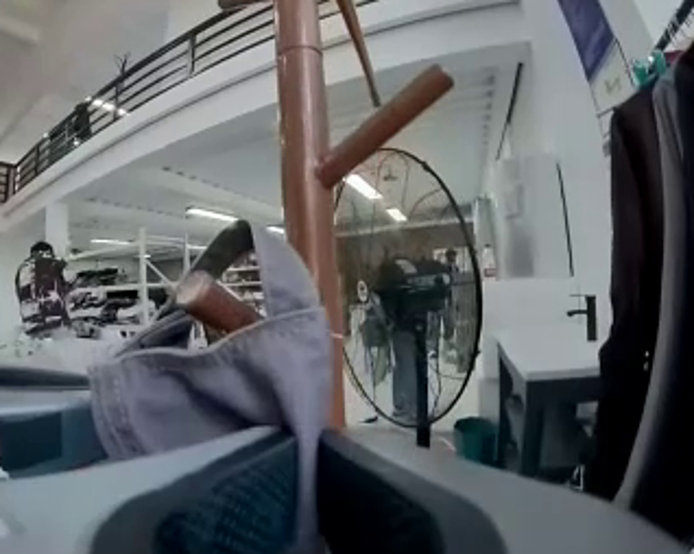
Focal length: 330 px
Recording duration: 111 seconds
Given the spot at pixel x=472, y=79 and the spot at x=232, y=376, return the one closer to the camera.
spot at x=232, y=376
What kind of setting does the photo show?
It shows a large indoor room with white walls, clothing and an upper level with a railing.
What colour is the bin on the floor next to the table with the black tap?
Green
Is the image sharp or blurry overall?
Blurry
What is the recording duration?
The recording duration is 111 seconds.
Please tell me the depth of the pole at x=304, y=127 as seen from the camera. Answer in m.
0.18
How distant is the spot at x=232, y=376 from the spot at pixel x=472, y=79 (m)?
3.05
